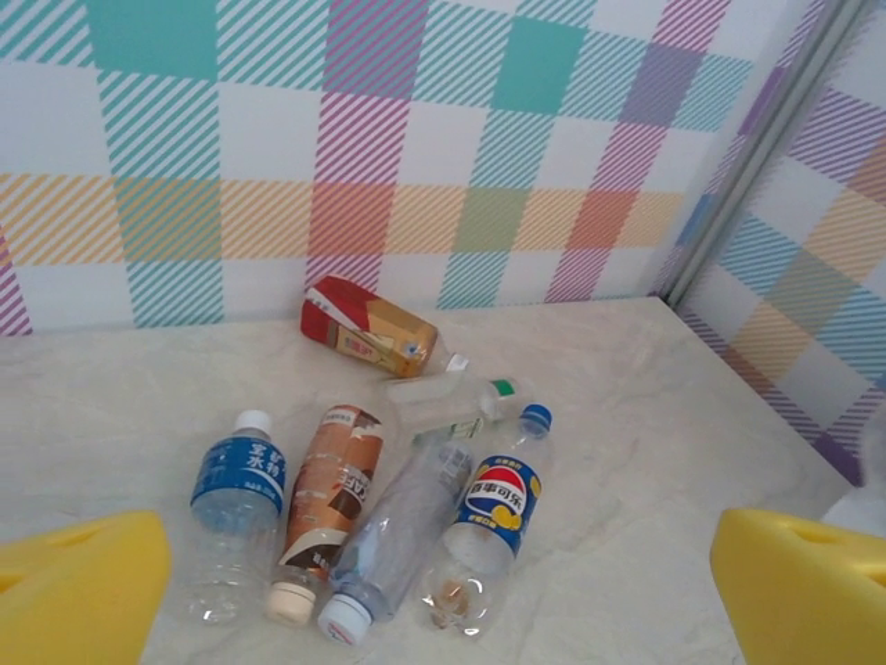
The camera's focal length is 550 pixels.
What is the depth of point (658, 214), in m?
0.768
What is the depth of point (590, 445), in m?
0.575
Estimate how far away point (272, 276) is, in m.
0.589
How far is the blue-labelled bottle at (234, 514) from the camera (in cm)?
40.4
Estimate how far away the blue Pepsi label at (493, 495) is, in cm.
42.7
